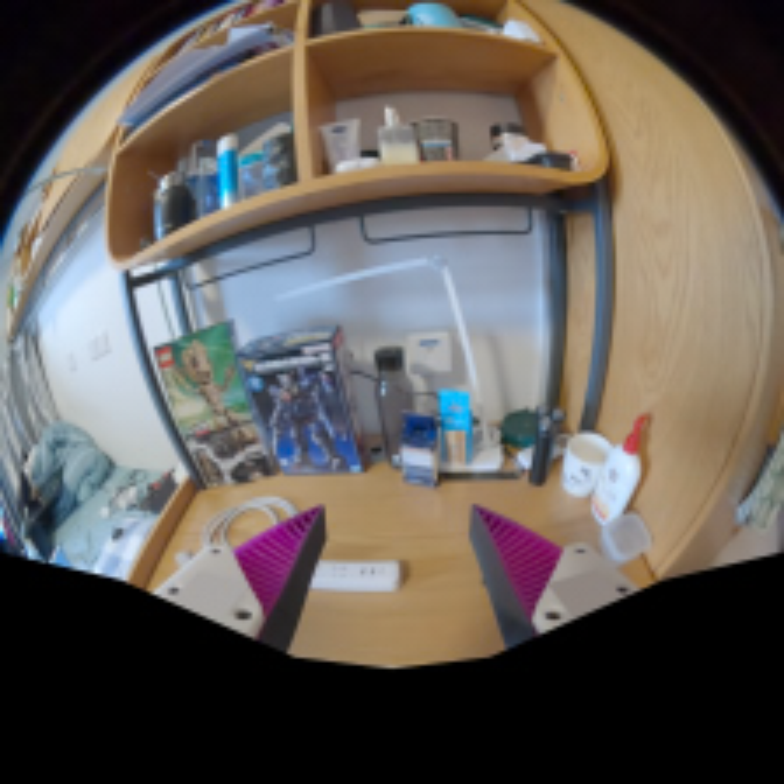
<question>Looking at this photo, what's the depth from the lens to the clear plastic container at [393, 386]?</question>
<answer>56.2 centimeters</answer>
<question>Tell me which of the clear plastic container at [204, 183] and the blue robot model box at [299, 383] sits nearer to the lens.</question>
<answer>the clear plastic container</answer>
